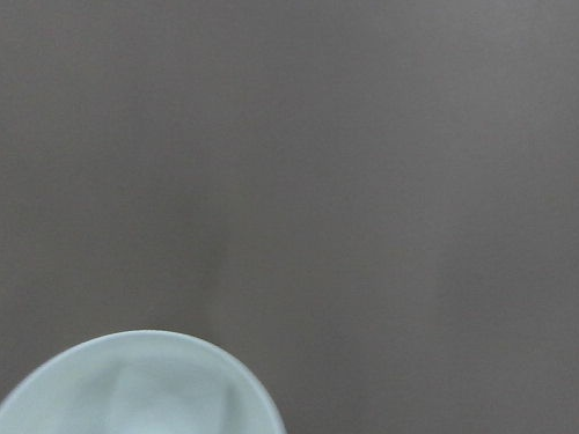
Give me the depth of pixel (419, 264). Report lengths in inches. around 10.9 in
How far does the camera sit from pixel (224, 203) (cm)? around 26.8 cm
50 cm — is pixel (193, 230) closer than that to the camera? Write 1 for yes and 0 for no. 1
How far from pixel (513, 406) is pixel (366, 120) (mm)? around 166 mm
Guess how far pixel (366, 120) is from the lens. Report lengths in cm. around 28.1 cm
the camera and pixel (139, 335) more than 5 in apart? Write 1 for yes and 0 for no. 1
